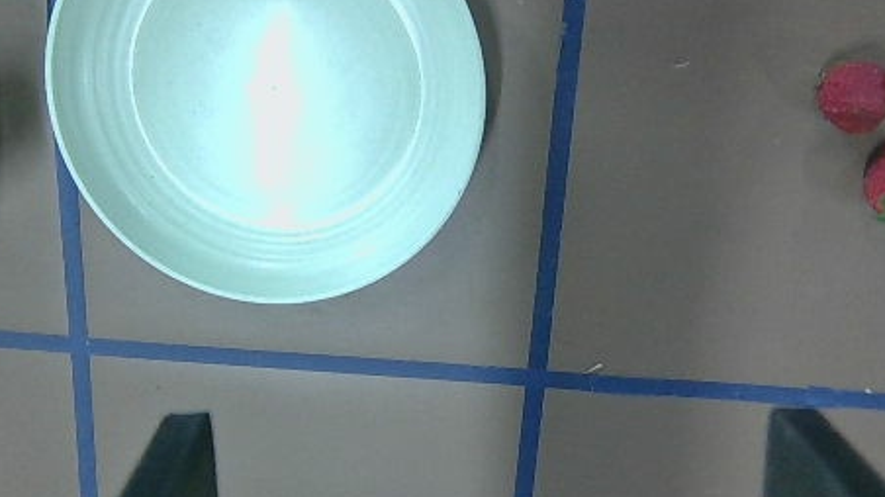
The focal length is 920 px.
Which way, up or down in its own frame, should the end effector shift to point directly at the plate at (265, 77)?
up

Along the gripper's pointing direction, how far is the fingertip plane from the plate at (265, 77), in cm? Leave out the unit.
28.1

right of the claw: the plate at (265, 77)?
no

